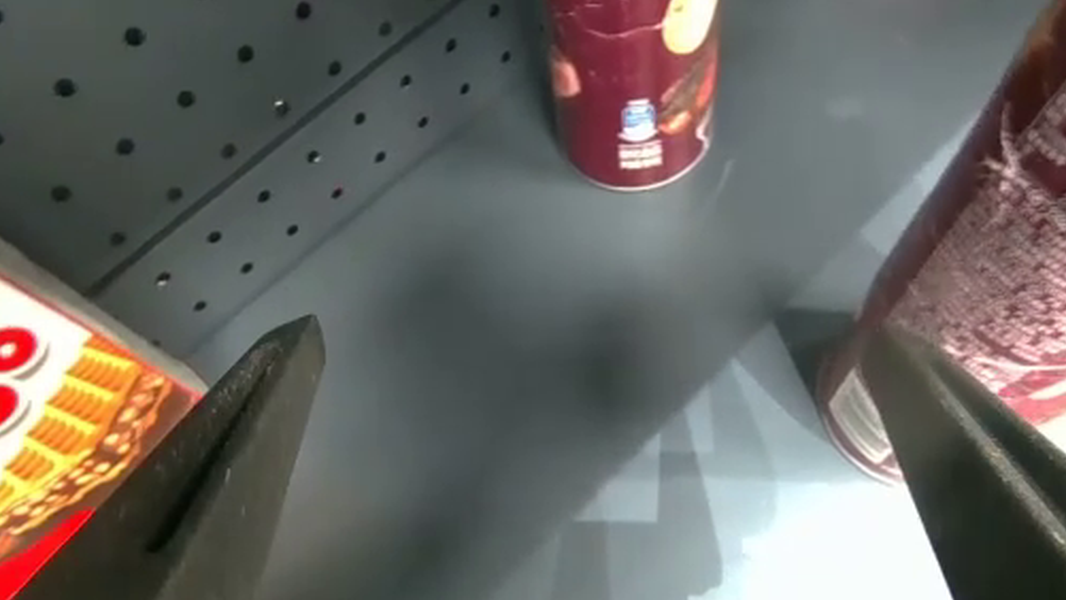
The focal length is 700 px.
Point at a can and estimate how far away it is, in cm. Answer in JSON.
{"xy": [635, 41], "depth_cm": 22.1}
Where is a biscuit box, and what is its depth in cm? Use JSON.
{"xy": [15, 403], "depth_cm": 19.0}
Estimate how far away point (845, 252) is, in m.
0.27
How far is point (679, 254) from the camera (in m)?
0.28
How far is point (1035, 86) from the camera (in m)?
0.11
